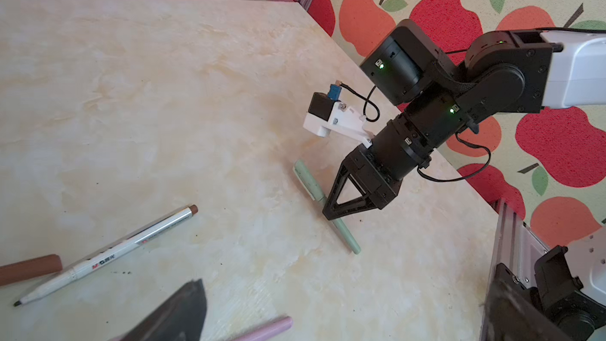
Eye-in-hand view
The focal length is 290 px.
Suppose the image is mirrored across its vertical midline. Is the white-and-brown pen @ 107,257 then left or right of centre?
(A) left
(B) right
B
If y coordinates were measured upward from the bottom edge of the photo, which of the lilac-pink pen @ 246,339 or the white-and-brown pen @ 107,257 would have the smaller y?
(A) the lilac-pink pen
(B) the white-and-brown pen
A
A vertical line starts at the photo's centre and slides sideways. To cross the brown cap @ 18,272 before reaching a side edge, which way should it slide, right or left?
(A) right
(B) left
B
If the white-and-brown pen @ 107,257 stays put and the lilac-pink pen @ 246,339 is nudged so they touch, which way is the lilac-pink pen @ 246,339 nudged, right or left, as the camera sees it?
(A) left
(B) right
A
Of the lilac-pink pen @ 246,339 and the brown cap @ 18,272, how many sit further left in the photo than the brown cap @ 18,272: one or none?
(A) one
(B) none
B
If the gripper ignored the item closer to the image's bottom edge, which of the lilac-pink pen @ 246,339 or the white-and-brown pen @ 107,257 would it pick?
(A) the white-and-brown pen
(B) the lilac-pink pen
A
